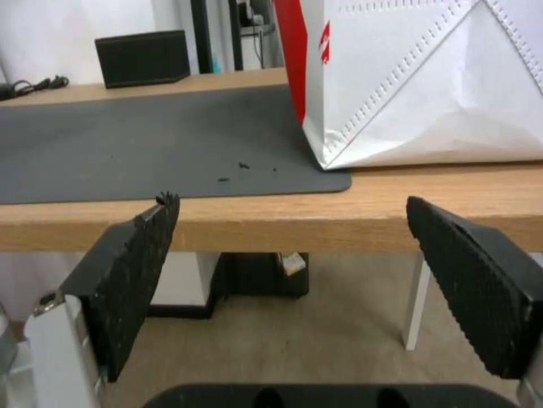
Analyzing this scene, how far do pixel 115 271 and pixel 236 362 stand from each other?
108.6cm

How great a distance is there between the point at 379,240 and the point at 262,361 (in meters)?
0.971

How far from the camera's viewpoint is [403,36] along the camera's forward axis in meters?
0.208

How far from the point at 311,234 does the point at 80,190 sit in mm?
241

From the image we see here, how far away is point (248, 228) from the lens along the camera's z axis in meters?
0.216

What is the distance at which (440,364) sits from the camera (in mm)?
1017

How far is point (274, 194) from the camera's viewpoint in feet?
0.769

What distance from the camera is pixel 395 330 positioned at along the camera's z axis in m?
1.126

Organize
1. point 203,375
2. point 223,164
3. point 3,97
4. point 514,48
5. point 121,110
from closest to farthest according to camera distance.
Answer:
point 514,48 → point 223,164 → point 121,110 → point 3,97 → point 203,375

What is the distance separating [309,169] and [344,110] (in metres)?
0.053

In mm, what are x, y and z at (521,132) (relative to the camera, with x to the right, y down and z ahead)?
(200, -42, 217)

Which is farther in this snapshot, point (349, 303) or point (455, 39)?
point (349, 303)

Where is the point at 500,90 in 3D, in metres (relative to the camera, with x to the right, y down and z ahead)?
(0.177, -0.065, 0.210)

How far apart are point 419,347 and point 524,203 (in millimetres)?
1052

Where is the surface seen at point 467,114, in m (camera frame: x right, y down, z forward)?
(0.155, -0.053, 0.217)

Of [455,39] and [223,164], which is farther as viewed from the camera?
[223,164]

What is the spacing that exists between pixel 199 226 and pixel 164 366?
1049mm

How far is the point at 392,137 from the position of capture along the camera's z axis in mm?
229

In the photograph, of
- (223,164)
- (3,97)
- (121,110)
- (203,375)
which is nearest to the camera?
(223,164)

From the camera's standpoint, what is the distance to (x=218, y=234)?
222 millimetres

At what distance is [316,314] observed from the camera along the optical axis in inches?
47.37

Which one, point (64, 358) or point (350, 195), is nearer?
point (64, 358)

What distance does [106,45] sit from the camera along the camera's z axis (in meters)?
0.718
